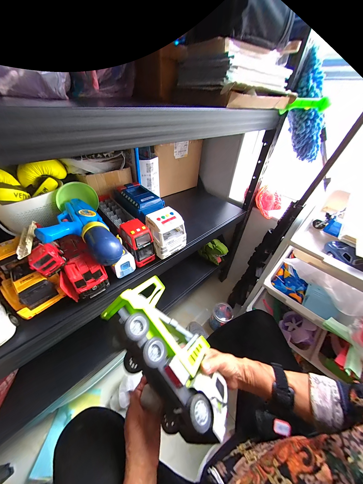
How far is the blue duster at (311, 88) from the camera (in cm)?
53.0
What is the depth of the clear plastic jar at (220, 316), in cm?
86.9
